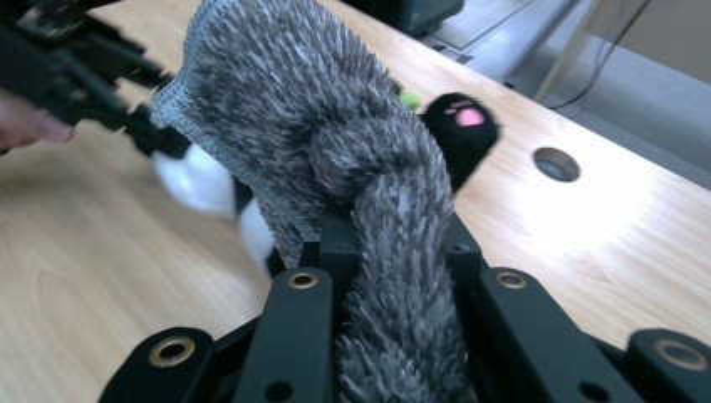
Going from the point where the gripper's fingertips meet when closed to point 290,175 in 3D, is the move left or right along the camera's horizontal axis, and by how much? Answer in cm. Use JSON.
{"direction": "left", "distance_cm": 2.7}

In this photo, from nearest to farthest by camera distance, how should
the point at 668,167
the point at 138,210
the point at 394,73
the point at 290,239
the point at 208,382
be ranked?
the point at 208,382 < the point at 290,239 < the point at 138,210 < the point at 394,73 < the point at 668,167

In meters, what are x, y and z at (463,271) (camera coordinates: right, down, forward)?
(0.023, 0.015, 0.078)

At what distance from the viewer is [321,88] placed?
0.303 ft

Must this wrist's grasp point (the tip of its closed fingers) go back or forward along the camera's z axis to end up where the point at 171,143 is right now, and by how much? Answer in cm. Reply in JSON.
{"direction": "forward", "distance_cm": 13.8}

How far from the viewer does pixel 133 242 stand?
0.883 ft

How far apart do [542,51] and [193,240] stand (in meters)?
1.984

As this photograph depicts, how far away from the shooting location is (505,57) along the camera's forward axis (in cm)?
174.2

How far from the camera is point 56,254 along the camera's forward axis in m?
0.257

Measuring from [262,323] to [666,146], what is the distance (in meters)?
1.876

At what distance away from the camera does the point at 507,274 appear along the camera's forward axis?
0.244 feet

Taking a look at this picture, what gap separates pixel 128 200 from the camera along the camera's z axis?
0.291m

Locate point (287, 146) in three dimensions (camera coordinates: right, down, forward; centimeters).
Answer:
(-1.8, -1.5, 10.0)

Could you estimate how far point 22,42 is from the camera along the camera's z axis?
8.26 inches

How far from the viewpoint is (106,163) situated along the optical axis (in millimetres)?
312

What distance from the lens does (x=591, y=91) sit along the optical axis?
1.618 m

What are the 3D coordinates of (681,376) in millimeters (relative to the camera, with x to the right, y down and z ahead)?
(46, 25, 51)

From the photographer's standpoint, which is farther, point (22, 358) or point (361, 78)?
point (22, 358)

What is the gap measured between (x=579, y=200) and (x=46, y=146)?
486mm

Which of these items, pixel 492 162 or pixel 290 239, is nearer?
pixel 290 239

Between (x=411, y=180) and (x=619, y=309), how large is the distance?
285mm

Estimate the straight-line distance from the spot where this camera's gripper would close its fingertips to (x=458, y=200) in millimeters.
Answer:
232

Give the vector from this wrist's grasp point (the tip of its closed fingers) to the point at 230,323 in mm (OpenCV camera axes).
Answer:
(-91, 74, 129)

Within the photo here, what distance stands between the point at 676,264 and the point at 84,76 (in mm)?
471

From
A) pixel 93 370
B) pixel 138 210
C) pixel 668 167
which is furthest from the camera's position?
pixel 668 167

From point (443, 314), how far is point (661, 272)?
1.102 feet

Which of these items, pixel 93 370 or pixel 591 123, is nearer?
pixel 93 370
